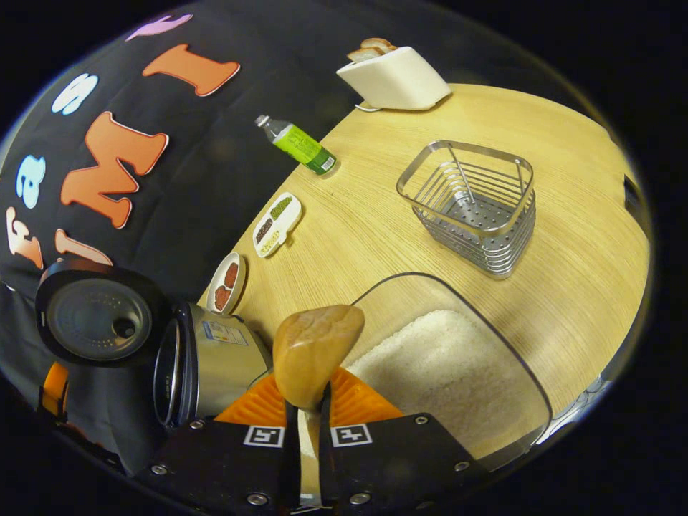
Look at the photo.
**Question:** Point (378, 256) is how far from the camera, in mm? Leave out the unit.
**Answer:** 298

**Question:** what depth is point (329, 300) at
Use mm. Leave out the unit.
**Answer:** 321

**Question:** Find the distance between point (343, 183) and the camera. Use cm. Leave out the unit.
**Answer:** 43.3

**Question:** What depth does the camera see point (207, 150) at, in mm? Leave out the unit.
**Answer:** 494

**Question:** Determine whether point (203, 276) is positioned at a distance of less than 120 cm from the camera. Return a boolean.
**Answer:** True

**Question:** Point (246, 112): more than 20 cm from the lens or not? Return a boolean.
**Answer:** True

